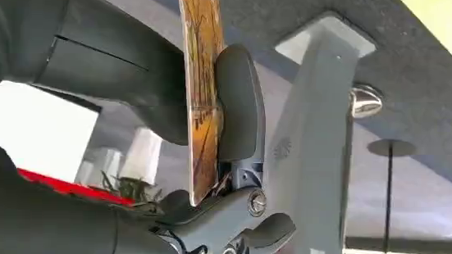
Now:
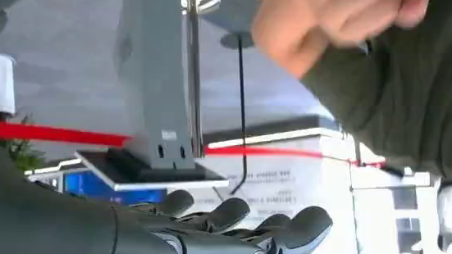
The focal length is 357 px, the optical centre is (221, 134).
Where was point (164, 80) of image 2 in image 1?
[320, 190]
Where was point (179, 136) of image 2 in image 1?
out of view
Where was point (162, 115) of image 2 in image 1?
[312, 230]
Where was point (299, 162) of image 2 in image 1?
out of view
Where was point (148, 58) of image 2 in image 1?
[306, 163]
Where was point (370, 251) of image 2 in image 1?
out of view
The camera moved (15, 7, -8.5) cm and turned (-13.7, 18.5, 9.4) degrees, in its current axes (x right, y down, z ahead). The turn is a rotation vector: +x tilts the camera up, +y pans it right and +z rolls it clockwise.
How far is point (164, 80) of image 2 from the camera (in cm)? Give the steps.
Match in image 1: (320, 190)
Lens distortion: small
Corrected for the turn = (320, 190) rotated by (13.7, -18.5, -9.4) degrees = (203, 96)
Disparity in x = 203 − 164 = 39 px
Pixels from centre = 203 − 221 = -18 px
Depth = (focal length × move right − pixels from centre × move ahead) ÷ disparity = (357 × 15 − (-18) × (-8.5)) ÷ 39 = (5355 − 153) ÷ 39 = 5202 ÷ 39 = 133.4 cm
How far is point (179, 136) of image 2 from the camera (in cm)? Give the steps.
Match in image 1: out of view, so can't triangulate
Depth ≈ 133.8 cm
